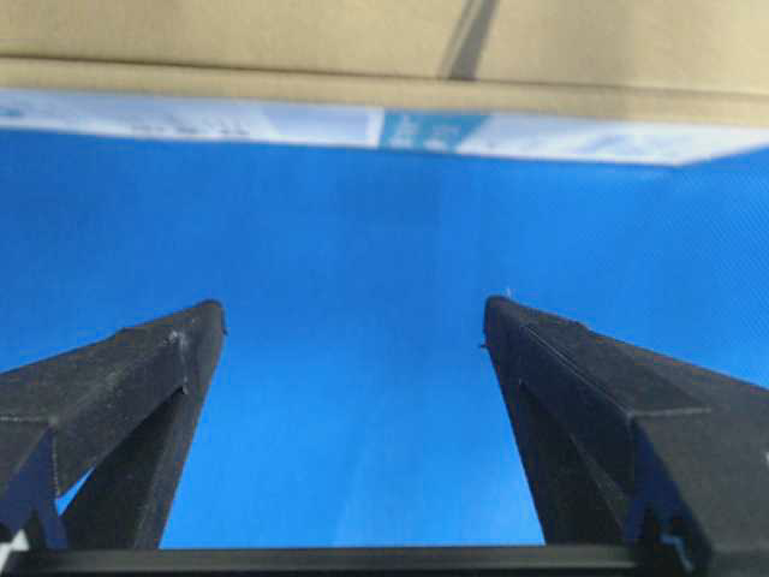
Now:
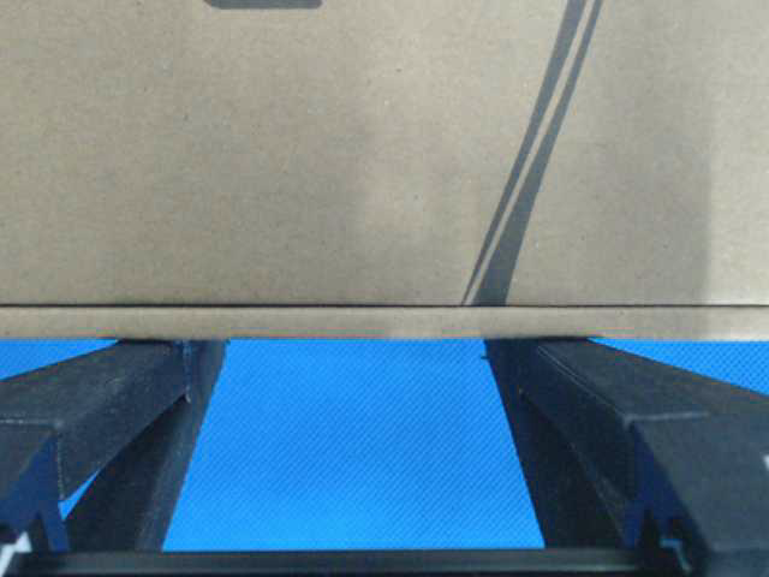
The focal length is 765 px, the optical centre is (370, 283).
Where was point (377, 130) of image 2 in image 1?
out of view
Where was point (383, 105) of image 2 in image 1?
out of view
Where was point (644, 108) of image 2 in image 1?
out of view
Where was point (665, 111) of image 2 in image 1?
out of view
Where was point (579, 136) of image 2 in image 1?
out of view
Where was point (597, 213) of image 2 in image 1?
out of view
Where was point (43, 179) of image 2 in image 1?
out of view
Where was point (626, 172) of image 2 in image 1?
out of view
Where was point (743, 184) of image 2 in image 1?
out of view
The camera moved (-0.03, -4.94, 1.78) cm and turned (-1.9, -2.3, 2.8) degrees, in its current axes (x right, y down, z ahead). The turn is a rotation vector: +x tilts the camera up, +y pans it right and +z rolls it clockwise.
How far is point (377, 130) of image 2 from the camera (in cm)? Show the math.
In image 1: out of view, so can't triangulate
Estimated depth ≈ 12.1 cm
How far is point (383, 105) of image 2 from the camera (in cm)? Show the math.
In image 1: out of view, so can't triangulate
Estimated depth ≈ 12.1 cm
